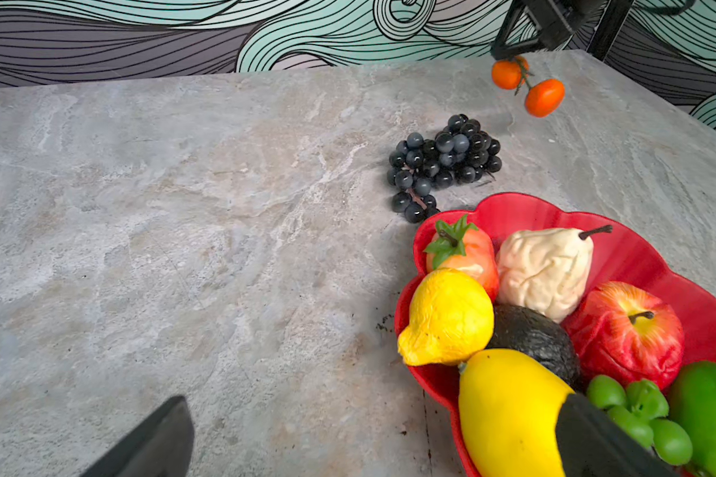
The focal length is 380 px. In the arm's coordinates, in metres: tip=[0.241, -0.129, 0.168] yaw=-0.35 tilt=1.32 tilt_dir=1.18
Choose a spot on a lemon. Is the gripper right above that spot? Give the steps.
Lemon: pixel (451, 317)
Where the gripper would land: below the image
Error right in the image ≈ 0.057 m
Error up in the image ≈ 0.083 m
Image right, in the arm's axes = (cos(yaw), sin(yaw)) = (cos(-0.35), sin(-0.35)) = (0.939, -0.343)
Image up, in the arm's axes = (-sin(yaw), cos(yaw)) = (0.343, 0.939)
Move = error right × image right + error up × image up = 0.057 × (0.939, -0.343) + 0.083 × (0.343, 0.939) = (0.082, 0.058) m
Goal = tip + move = (0.241, -0.129) + (0.082, 0.058) = (0.323, -0.071) m
Length of the move = √(0.082² + 0.058²) = 0.100 m
Lined up (within 0.02 m)? 0.100 ≥ 0.02, so no
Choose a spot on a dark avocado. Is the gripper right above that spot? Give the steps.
Dark avocado: pixel (527, 331)
Where the gripper would land: below the image
Error right in the image ≈ 0.116 m
Error up in the image ≈ 0.091 m
Image right, in the arm's axes = (cos(yaw), sin(yaw)) = (cos(-0.35), sin(-0.35)) = (0.939, -0.343)
Image up, in the arm's axes = (-sin(yaw), cos(yaw)) = (0.343, 0.939)
Move = error right × image right + error up × image up = 0.116 × (0.939, -0.343) + 0.091 × (0.343, 0.939) = (0.140, 0.046) m
Goal = tip + move = (0.241, -0.129) + (0.140, 0.046) = (0.381, -0.083) m
Length of the move = √(0.140² + 0.046²) = 0.147 m
Lined up (within 0.02 m)? 0.147 ≥ 0.02, so no
